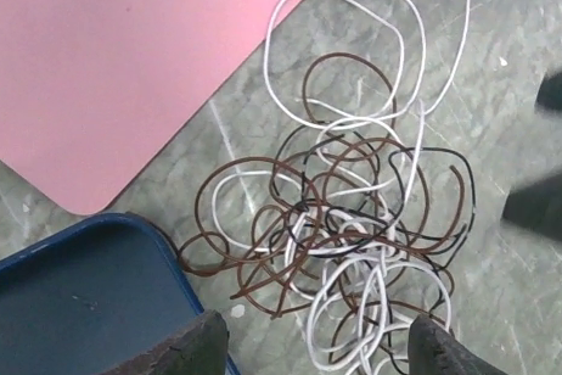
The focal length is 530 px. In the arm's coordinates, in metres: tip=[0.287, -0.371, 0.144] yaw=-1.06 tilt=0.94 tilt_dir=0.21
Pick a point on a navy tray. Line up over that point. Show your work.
Navy tray: at (68, 307)
Where the gripper would land: (231, 290)
Error right in the image ≈ -0.076 m
Error up in the image ≈ -0.008 m
Image right, in the arm's axes = (cos(yaw), sin(yaw)) = (cos(-1.06), sin(-1.06)) = (0.489, -0.872)
Image up, in the arm's axes = (-sin(yaw), cos(yaw)) = (0.872, 0.489)
Move = error right · image right + error up · image up = -0.076 · (0.489, -0.872) + (-0.008) · (0.872, 0.489) = (-0.044, 0.062) m
Goal = tip + move = (0.287, -0.371) + (-0.044, 0.062) = (0.243, -0.309) m
Length of the move = √((-0.044)² + 0.062²) = 0.076 m
Lined up before the move (within 0.02 m)? 0.076 ≥ 0.02, so no
